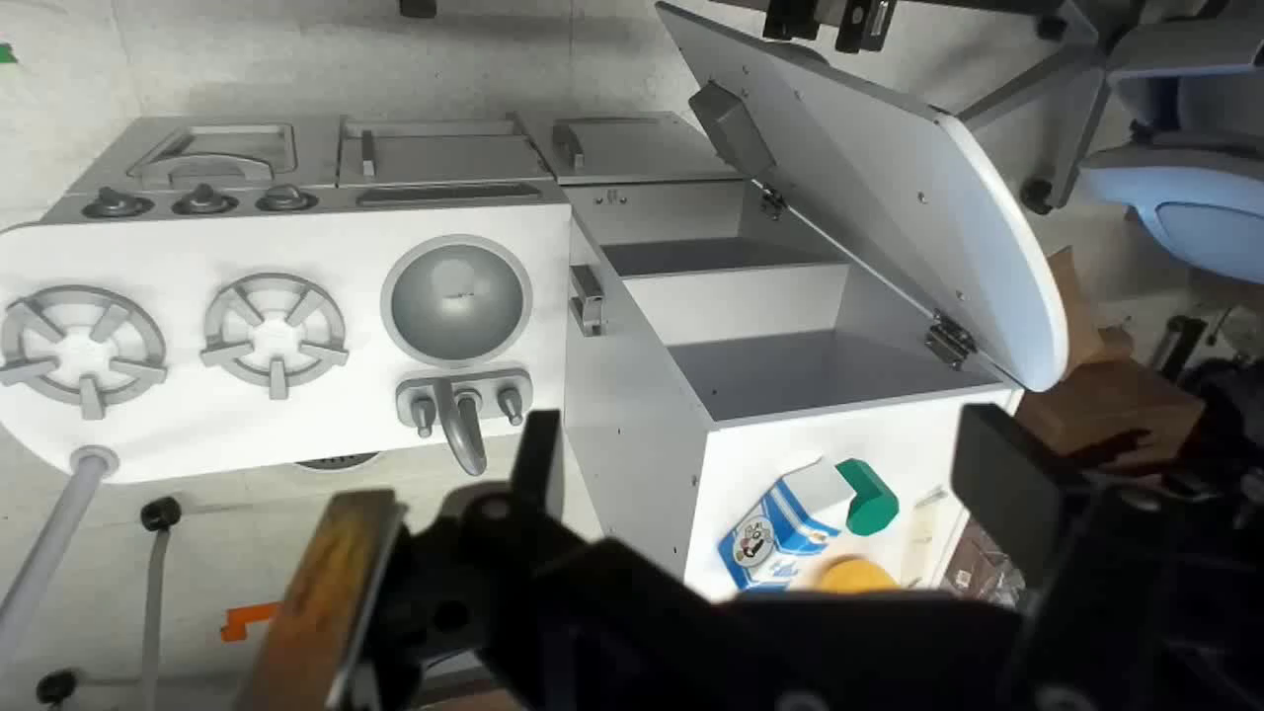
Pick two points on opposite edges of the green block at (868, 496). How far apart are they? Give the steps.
True size ≈ 5.1 cm
Endpoints: (862, 462), (875, 533)
Size in the image = √((875 − 862)² + (533 − 462)²) = 72 px
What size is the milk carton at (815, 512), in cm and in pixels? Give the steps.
True size ≈ 12.8 cm
Endpoints: (726, 567), (876, 475)
Size in the image = √((876 − 726)² + (567 − 475)²) = 176 px
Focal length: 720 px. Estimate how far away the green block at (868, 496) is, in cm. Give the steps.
Depth = focal length × true size / size in the image = 720 × 5.1 / 72 = 51.0 cm
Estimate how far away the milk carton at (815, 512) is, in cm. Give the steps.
Depth = focal length × true size / size in the image = 720 × 12.8 / 176 = 52.4 cm
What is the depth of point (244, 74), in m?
1.053
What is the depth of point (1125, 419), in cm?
191.0
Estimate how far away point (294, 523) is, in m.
1.476
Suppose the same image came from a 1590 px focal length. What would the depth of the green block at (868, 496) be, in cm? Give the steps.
Depth = focal length × true size / size in the image = 1590 × 5.1 / 72 = 112.6 cm
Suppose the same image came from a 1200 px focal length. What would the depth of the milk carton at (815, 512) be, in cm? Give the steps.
Depth = focal length × true size / size in the image = 1200 × 12.8 / 176 = 87.3 cm
